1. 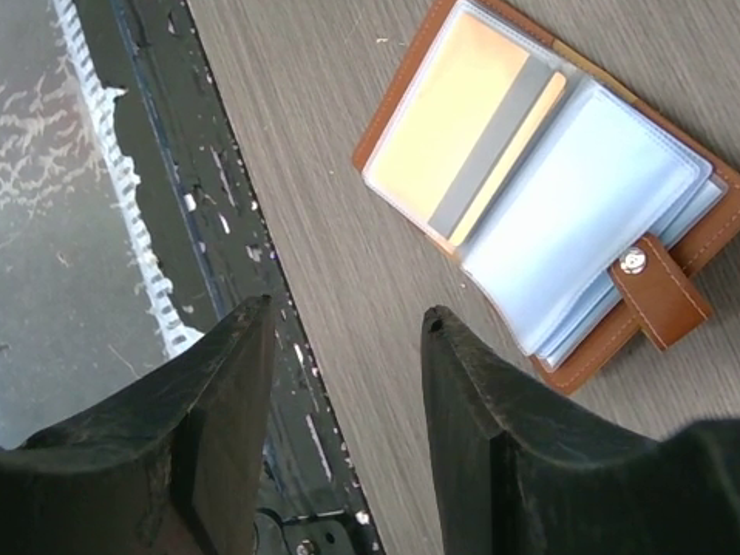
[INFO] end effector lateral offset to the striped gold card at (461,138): right by 4.7 centimeters
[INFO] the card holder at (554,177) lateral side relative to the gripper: right
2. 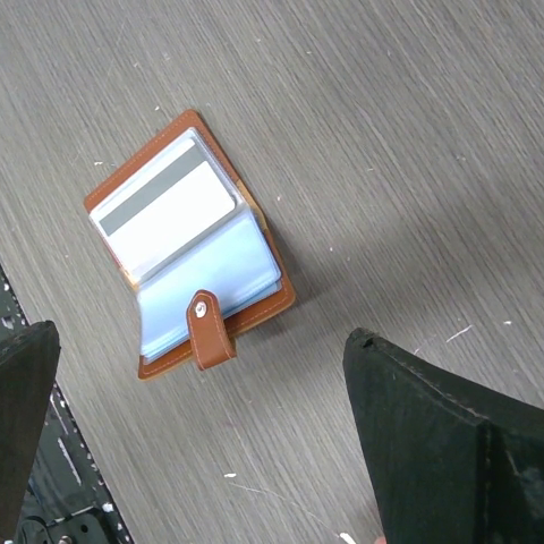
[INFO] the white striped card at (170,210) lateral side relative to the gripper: left
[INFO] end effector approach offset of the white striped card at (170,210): 15.6 centimeters
